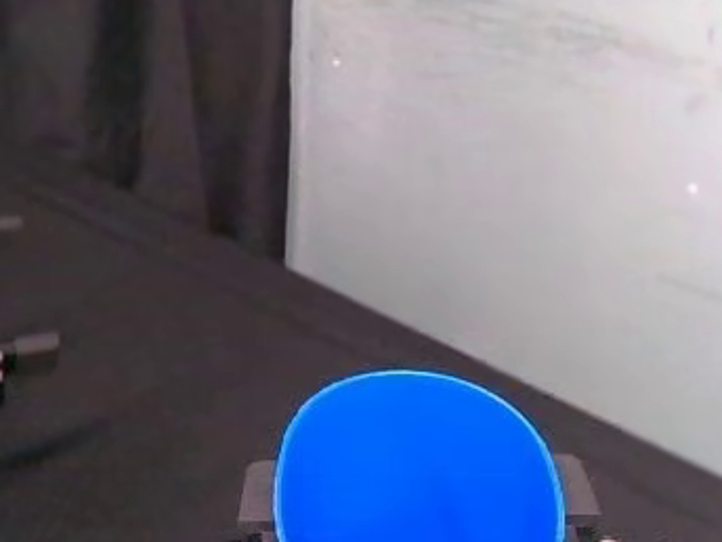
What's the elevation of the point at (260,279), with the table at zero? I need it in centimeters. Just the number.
0.0
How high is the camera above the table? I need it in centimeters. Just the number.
29.6
